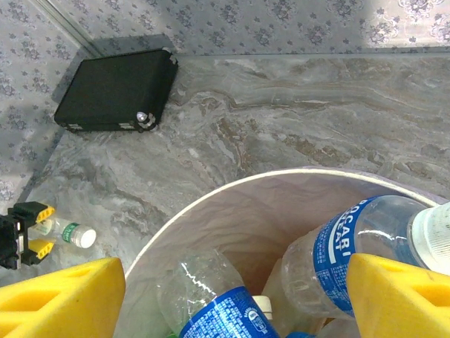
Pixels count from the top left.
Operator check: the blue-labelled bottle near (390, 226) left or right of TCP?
Confirmed: right.
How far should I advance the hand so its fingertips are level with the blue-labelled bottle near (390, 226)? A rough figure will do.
4 cm or so.
